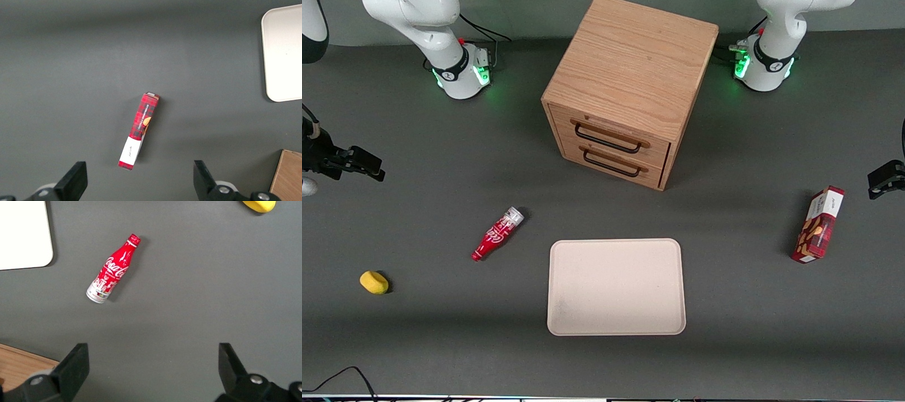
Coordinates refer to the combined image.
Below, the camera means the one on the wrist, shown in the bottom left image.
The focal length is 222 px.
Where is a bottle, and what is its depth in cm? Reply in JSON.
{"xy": [111, 271], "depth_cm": 51.7}
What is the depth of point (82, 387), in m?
0.616
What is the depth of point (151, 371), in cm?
60.6
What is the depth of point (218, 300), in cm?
57.6
